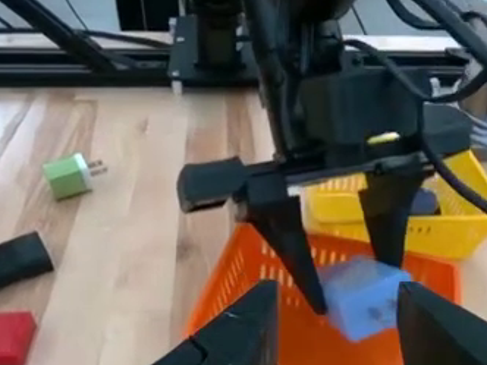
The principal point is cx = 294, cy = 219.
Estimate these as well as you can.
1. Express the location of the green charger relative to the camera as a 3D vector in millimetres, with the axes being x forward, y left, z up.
(414, 195, 42)
